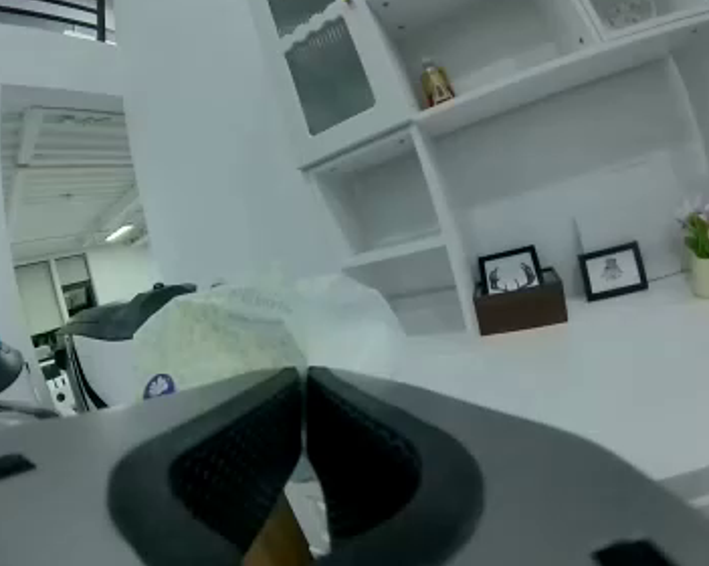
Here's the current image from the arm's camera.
Q: Need the closer of the spot at pixel (x=116, y=142) and the spot at pixel (x=243, y=217) to the camera.
1. the spot at pixel (x=116, y=142)
2. the spot at pixel (x=243, y=217)
A: 2.
Q: Quick one: depth of the spot at pixel (x=376, y=225)?
1. 1.399m
2. 0.922m
A: 2.
Q: Is it the case that the spot at pixel (x=148, y=261) lies farther from the camera than the spot at pixel (x=217, y=41)?
1. No
2. Yes
A: 2.
